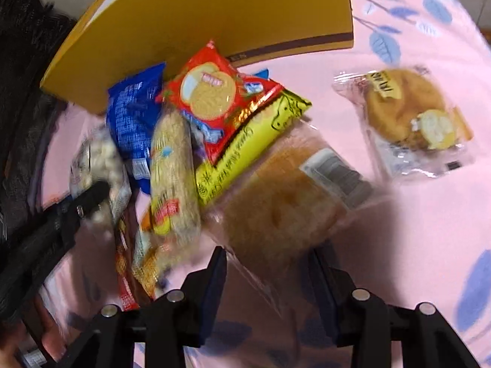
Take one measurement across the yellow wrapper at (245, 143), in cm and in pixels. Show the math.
Real size ≈ 1.9 cm
Edges: (236, 134), (258, 157)
Size in pixels = √((258 - 236)² + (157 - 134)²) = 32 px
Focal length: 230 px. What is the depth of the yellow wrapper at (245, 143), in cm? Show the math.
Distance = focal length × real size / size in pixels = 230 × 1.9 / 32 = 13.7 cm
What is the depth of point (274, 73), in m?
0.171
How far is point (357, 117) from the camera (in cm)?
14.3
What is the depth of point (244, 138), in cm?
13.0
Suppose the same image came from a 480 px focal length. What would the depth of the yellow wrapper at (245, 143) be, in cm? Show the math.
Distance = focal length × real size / size in pixels = 480 × 1.9 / 32 = 28.5 cm
